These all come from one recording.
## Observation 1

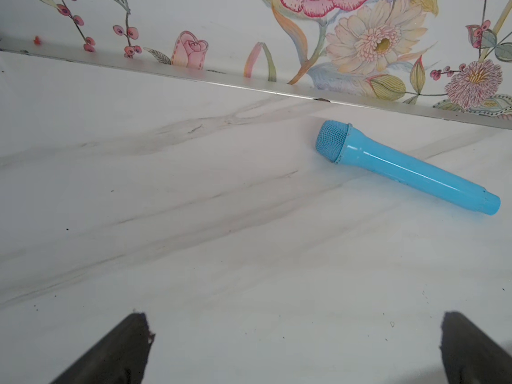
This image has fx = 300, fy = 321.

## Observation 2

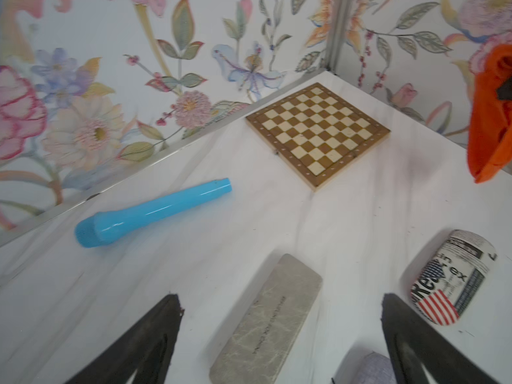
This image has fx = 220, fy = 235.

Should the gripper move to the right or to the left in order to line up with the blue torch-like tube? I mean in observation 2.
left
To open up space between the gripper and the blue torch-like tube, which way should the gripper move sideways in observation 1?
left
